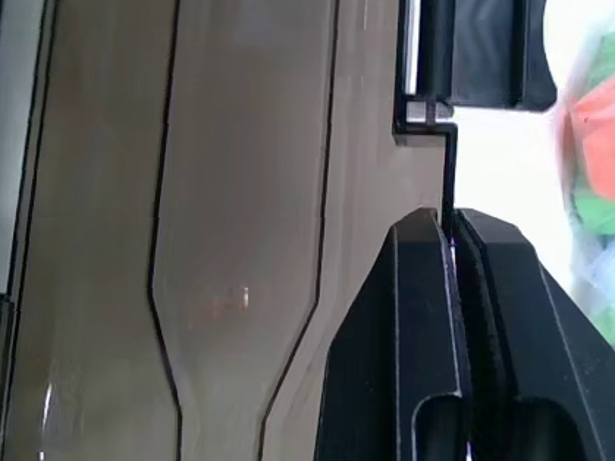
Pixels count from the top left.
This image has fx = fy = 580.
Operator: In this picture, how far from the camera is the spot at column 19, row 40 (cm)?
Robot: Approx. 14.5cm.
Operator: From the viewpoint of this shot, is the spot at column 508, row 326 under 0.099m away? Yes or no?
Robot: Yes.
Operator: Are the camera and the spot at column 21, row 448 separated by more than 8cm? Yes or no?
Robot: Yes.
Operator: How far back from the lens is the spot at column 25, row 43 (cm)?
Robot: Approx. 14.5cm.
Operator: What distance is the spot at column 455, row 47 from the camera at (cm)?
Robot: Approx. 9.6cm.
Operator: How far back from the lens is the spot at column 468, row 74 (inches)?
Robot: Approx. 3.8in.
